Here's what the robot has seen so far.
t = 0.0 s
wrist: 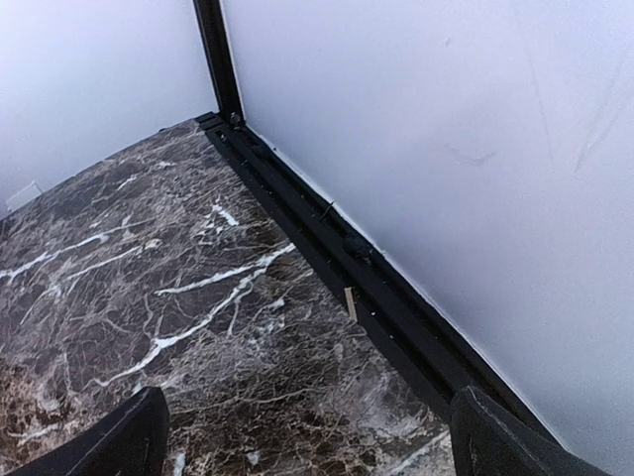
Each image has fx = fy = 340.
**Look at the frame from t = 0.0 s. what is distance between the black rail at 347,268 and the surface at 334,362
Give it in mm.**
81 millimeters

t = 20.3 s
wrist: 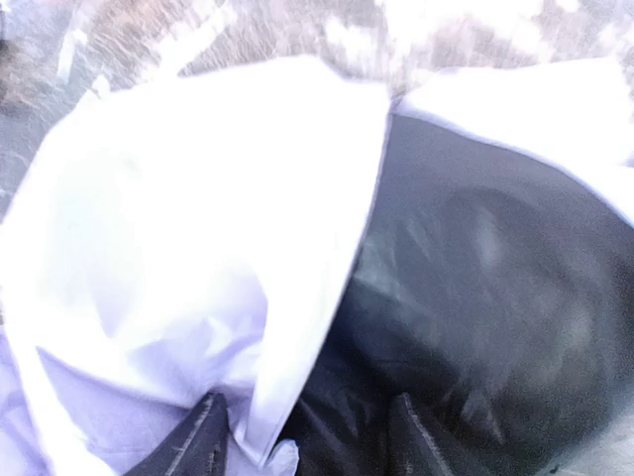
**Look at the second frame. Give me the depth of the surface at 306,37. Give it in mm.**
146 millimeters

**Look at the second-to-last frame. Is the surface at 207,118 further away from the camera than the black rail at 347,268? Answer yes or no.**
Yes

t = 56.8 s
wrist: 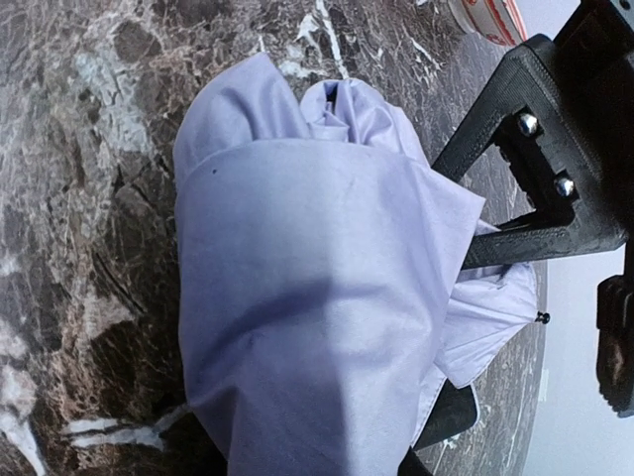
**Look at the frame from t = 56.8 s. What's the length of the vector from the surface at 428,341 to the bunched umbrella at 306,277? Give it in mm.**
28 millimeters

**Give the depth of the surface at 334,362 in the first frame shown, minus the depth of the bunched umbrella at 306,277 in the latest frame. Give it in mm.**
143 millimeters

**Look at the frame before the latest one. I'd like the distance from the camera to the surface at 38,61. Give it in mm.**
200 millimeters

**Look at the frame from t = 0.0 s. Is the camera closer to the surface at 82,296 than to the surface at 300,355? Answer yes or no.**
No

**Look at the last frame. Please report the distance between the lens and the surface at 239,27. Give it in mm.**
114 millimeters

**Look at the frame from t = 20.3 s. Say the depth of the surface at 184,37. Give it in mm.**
162 millimeters

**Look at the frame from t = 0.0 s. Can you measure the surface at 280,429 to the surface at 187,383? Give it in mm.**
69 millimeters

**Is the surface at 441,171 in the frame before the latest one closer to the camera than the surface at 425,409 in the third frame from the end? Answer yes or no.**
Yes

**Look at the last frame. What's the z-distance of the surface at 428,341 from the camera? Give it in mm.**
63 millimeters

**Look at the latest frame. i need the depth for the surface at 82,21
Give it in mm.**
75 millimeters

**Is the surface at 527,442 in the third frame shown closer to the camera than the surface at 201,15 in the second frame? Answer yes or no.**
No

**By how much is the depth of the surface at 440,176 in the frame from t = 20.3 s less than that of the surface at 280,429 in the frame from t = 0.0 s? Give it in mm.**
61 millimeters

